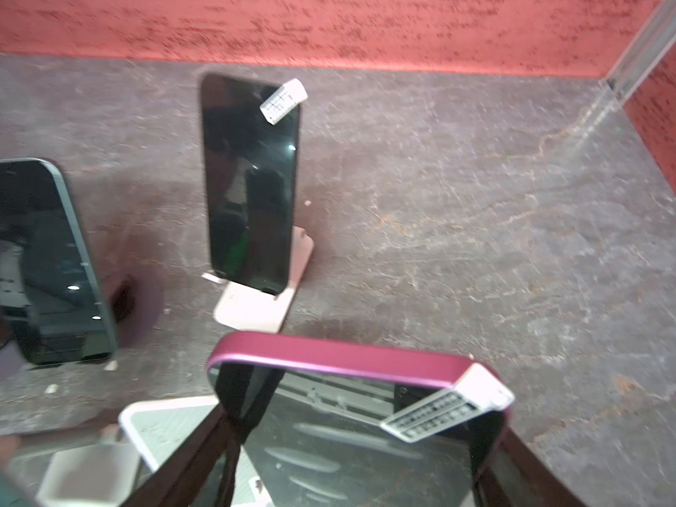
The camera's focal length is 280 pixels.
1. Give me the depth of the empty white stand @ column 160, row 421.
13.6 cm
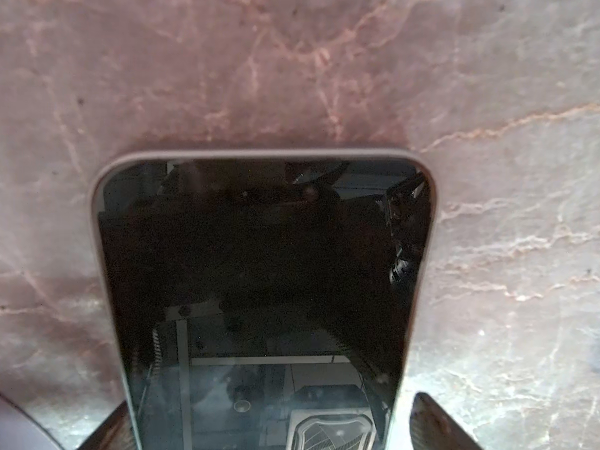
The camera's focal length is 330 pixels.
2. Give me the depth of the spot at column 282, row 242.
7.3 cm
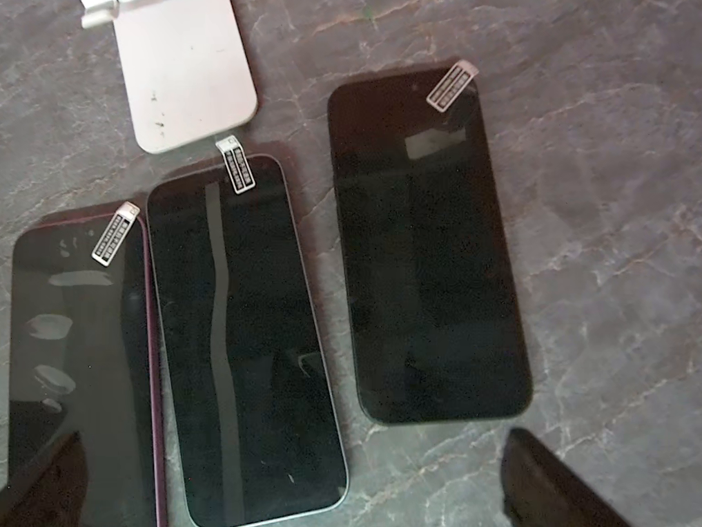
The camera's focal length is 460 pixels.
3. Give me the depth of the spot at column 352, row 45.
23.8 cm
